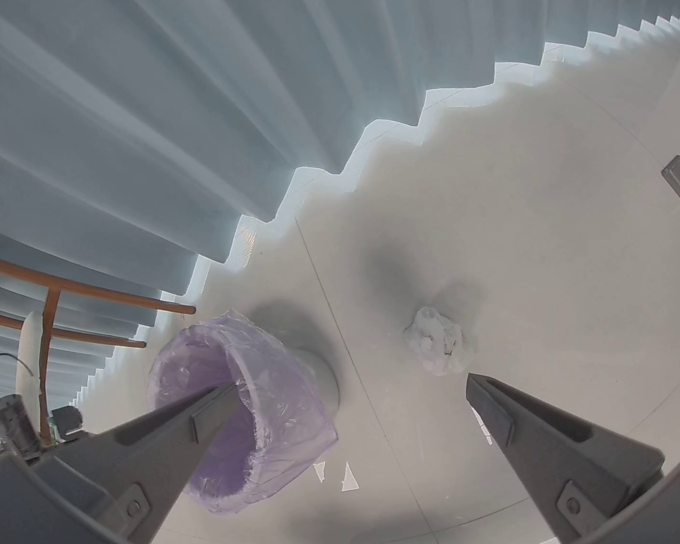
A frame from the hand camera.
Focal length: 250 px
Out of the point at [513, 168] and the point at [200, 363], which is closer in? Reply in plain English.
Of the point at [513, 168] and the point at [200, 363], the one in front from the camera's view is the point at [200, 363].
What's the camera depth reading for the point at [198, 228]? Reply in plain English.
From the lens, the point at [198, 228] is about 54.1 centimeters away.
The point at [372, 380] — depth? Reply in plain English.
The estimated depth of the point at [372, 380] from the camera is 42.0 centimeters.
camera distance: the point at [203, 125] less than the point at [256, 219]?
yes
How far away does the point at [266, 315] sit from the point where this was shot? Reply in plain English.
The z-distance from the camera to the point at [266, 315] is 56.1 centimeters.
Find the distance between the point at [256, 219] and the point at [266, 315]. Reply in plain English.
The direct distance between the point at [256, 219] and the point at [266, 315] works out to 26.4 centimeters.
